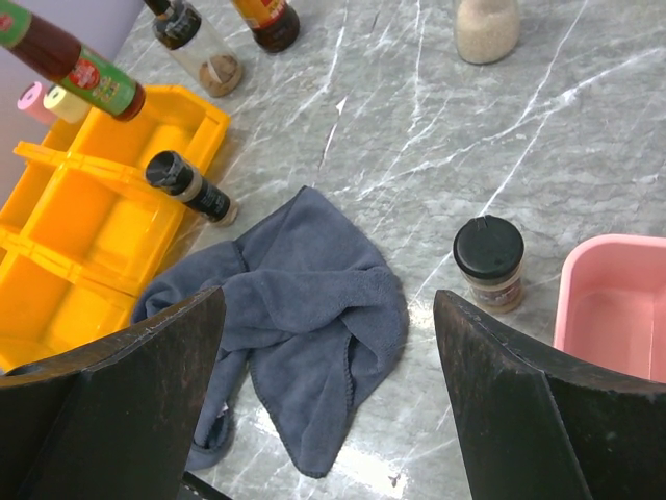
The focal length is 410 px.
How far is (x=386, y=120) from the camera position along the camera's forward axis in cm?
44.2

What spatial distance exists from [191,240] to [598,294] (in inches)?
16.52

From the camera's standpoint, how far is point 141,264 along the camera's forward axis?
459 mm

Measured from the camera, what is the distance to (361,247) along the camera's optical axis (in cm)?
38.8

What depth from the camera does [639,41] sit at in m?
0.363

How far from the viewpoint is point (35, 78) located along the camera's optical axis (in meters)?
0.675

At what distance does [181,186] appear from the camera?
403 mm

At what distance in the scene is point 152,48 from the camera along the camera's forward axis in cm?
69.0

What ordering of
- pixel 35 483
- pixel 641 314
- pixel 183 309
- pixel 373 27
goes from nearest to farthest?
pixel 35 483, pixel 183 309, pixel 641 314, pixel 373 27

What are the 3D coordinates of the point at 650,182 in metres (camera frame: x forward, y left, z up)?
(0.319, -0.244, 0.051)

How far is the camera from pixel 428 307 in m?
0.354

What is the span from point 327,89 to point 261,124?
0.094 meters

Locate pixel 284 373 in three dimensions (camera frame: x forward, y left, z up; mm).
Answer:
(374, 51, -114)

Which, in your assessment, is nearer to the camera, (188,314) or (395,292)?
(188,314)

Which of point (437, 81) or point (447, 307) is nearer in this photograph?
point (447, 307)

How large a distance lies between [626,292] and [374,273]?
0.617 ft

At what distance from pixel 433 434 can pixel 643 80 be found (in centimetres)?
34.7

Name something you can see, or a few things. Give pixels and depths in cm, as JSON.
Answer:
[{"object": "grey cloth", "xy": [302, 302], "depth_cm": 37.1}, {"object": "black-capped jar", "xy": [489, 260], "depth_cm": 24.3}]
